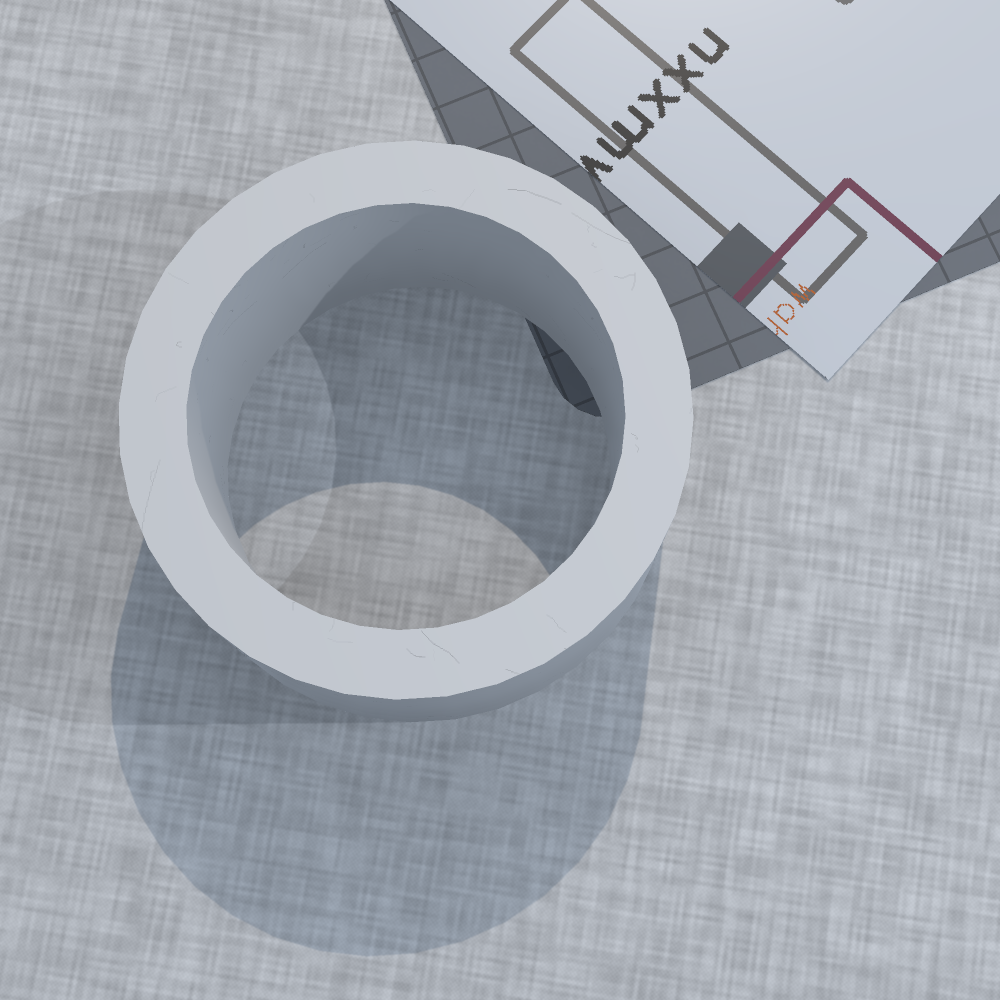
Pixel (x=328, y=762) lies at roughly 14.1 inches from the camera.
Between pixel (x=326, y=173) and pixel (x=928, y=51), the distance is 5.4 inches.
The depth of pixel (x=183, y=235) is 14.9 inches.
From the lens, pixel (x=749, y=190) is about 14.9 inches away.
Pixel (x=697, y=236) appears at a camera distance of 14.9 inches.
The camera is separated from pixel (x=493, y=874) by 13.9 inches.
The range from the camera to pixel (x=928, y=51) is 15.2 inches.
